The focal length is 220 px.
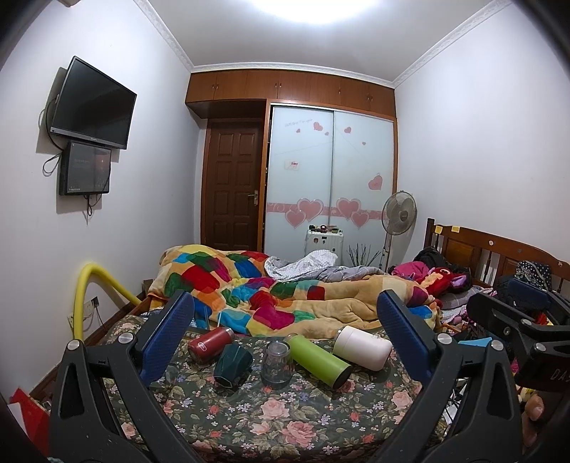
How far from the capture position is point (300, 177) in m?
2.29

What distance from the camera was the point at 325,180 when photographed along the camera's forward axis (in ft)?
7.51

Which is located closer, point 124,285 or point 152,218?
point 124,285

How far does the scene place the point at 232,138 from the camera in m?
2.76

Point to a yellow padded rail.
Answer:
(79,302)

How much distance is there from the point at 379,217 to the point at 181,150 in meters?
2.42

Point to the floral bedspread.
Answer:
[285,420]

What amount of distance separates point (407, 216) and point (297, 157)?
4.188ft

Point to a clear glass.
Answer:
(276, 363)

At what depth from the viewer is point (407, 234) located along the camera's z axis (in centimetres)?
202.7

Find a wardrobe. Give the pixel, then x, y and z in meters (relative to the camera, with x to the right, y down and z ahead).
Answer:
(331, 178), at (0.496, -0.550, 2.284)

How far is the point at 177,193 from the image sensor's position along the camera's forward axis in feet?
7.54

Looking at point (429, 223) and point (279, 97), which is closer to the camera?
point (429, 223)

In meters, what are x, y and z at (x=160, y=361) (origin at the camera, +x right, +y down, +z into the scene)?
(-0.056, 0.058, 0.072)

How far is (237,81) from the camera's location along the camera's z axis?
6.728ft

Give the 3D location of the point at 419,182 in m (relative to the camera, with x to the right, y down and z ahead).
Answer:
(1.293, -0.456, 1.804)

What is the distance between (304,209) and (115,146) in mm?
1878

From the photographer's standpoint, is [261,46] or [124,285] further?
[261,46]

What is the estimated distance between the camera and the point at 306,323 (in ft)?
2.41

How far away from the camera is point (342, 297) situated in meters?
0.91

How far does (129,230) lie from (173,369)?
1.43 metres

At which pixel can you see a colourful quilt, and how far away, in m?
[271,296], 0.911 m

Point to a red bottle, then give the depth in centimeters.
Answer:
[210,344], 43.9 centimeters
